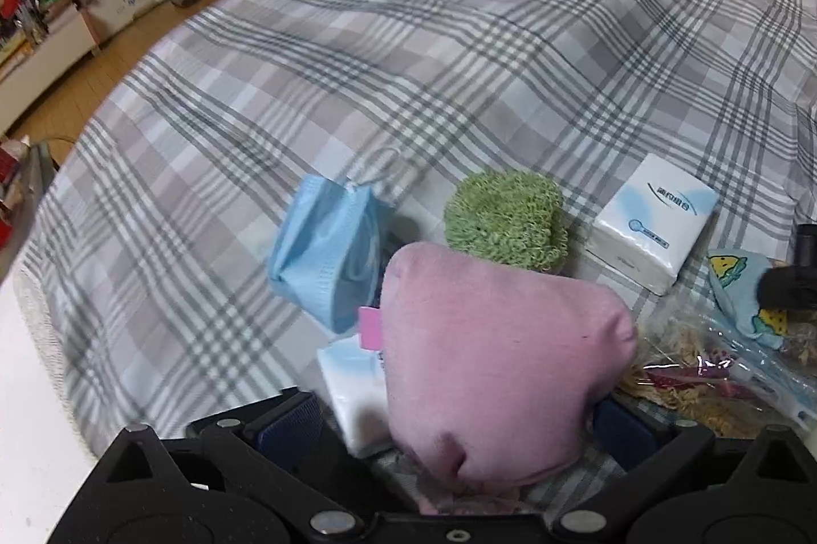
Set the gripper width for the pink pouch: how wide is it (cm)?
approximately 6.2 cm
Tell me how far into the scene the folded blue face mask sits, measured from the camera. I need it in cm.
approximately 18.5 cm
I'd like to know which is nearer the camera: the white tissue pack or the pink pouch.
the pink pouch
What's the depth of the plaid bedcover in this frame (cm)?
approximately 27.0 cm
